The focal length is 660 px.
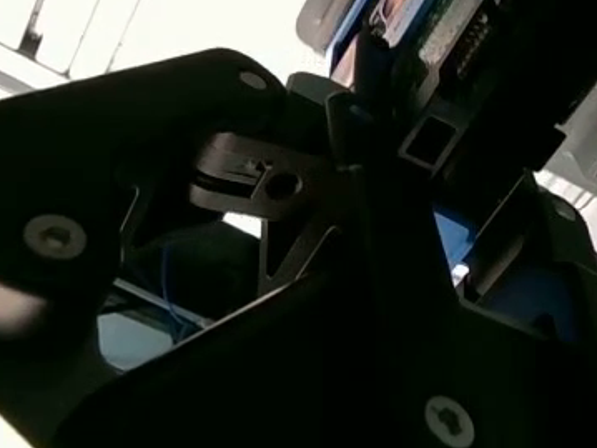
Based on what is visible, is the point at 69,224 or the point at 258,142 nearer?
the point at 69,224

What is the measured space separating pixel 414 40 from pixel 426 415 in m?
0.090

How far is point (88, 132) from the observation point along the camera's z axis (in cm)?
9.0

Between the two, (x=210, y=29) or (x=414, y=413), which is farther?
(x=210, y=29)

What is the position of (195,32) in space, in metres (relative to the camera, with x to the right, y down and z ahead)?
(-0.048, -0.090, 0.307)

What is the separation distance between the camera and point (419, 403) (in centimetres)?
6.9

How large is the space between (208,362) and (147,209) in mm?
37

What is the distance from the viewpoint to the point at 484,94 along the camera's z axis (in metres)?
0.109

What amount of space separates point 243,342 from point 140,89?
45mm

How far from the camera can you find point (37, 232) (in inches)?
2.97

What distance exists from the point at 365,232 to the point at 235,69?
0.042m

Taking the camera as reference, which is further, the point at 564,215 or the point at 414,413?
the point at 564,215

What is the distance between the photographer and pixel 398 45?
0.141m

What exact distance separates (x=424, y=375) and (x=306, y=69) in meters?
0.258

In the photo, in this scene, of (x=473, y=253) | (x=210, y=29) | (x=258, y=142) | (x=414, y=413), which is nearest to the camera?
(x=414, y=413)

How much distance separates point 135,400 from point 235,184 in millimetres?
50

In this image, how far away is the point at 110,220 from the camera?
0.264ft

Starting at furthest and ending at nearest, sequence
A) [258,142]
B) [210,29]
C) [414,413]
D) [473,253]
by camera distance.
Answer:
[210,29] → [473,253] → [258,142] → [414,413]

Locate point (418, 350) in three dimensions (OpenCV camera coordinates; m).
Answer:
(0.013, 0.014, 0.074)

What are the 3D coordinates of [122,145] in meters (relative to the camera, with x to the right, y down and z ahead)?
(-0.023, -0.011, 0.091)

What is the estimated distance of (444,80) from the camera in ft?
0.366

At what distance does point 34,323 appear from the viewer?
7.2cm

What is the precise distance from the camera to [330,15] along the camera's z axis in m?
0.283
